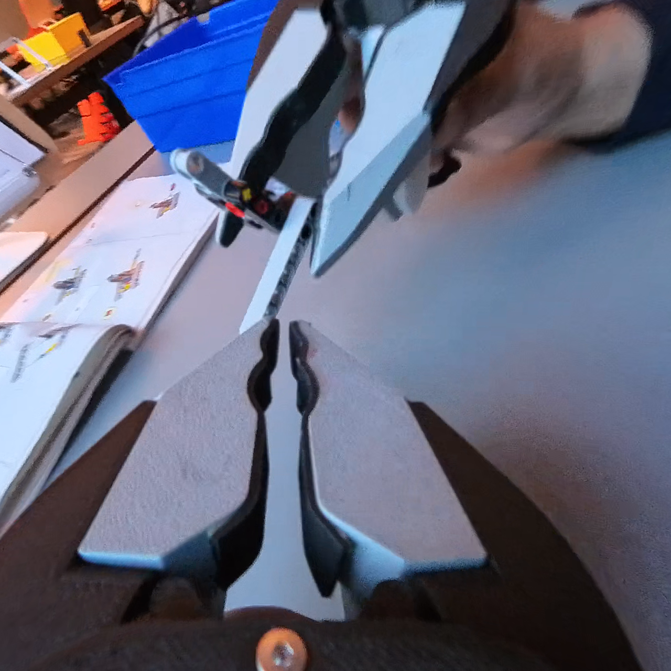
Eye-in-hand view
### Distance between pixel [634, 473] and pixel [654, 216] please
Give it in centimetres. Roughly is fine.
about 15cm

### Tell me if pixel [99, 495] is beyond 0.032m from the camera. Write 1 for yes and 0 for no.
1

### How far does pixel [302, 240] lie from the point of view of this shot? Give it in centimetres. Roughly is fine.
about 15cm

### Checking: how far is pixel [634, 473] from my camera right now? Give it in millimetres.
about 162mm

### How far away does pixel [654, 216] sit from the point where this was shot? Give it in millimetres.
about 250mm

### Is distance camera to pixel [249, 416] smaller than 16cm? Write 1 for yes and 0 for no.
1

